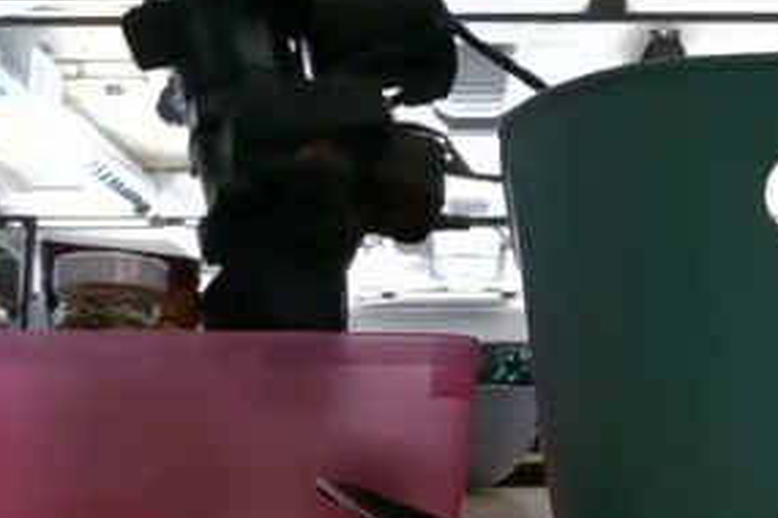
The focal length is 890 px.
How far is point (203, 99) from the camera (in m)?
0.388
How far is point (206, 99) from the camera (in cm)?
38.8
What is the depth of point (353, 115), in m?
0.319
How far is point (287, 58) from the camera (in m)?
0.414
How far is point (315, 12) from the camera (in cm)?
42.0
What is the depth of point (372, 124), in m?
0.323
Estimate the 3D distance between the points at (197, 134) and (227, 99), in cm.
9.4
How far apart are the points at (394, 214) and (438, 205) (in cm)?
2.4
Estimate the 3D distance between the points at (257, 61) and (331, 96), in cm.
9.8
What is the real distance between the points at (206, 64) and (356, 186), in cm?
8.6
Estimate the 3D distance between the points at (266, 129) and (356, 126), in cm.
3.3
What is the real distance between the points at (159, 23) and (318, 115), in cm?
15.6
